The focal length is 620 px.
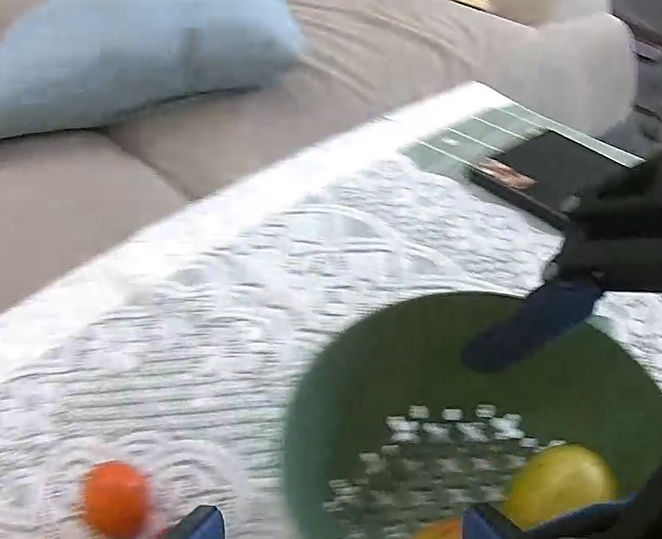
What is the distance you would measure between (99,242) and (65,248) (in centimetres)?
3.2

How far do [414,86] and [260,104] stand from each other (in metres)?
0.207

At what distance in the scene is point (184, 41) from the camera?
2.168 feet

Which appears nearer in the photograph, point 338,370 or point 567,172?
point 338,370

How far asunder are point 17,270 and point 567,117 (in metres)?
0.898

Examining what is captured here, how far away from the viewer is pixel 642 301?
1.449ft

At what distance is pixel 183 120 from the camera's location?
70.5cm

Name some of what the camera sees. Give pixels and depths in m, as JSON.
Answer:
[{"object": "orange", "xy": [116, 497], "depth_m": 0.292}, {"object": "green perforated bowl", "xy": [332, 414], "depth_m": 0.312}, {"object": "light blue cushion", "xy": [124, 40], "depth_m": 0.656}]

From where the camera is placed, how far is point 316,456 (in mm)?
300

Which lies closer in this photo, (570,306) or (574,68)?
(570,306)

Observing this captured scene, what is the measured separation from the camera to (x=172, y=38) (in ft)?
2.167

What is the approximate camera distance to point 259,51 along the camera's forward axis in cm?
67.8

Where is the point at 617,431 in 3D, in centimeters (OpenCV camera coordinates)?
(15.5, 8.3, 29.9)

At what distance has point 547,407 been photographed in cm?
34.1

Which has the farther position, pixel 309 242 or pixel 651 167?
pixel 309 242

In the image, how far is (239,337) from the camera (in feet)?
1.402

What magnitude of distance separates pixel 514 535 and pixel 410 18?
955 millimetres

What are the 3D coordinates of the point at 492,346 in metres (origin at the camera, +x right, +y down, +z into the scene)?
(0.059, 0.027, 0.221)
